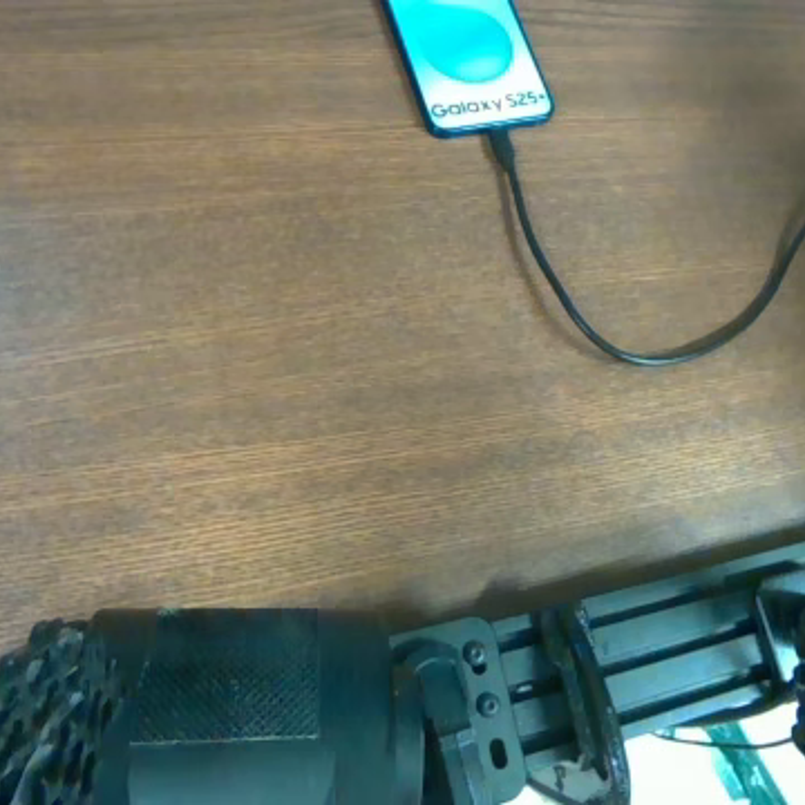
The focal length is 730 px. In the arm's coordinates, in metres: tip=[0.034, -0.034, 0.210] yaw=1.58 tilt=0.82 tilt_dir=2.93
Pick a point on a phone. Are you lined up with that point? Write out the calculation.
Phone: pixel (477, 81)
Spot straight below the gripper: (335, 657)
Gap right in the picture ≈ 0.057 m
Gap up in the picture ≈ 0.302 m
Picture right, in the arm's axes = (cos(yaw), sin(yaw)) = (cos(1.58), sin(1.58)) = (-0.009, 1.000)
Picture up, in the arm's axes = (-sin(yaw), cos(yaw)) = (-1.000, -0.009)
Move = gap right × picture right + gap up × picture up = 0.057 × (-0.009, 1.000) + 0.302 × (-1.000, -0.009) = (-0.303, 0.054) m
Goal = tip + move = (0.034, -0.034) + (-0.303, 0.054) = (-0.269, 0.020) m
Distance to move = √((-0.303)² + 0.054²) = 0.308 m
Lined up (within 0.02 m)? 0.308 ≥ 0.02, so no
